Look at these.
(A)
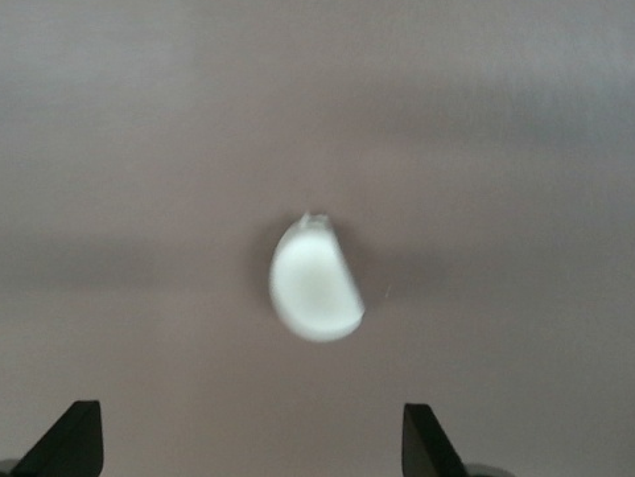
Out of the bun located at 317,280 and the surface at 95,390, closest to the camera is the bun located at 317,280.
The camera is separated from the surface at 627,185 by 30.9 centimeters.
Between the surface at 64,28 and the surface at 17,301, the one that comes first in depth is the surface at 64,28.
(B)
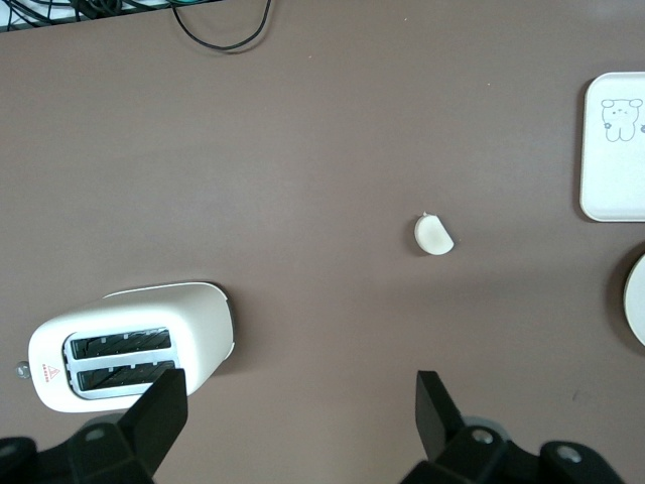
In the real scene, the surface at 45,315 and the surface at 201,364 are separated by 34.7 centimeters, point to point.
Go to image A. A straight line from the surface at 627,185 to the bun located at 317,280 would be 19.1 centimeters long.
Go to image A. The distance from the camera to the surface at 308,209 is 30.4 centimeters.
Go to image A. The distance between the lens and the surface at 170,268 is 31.0 centimeters.
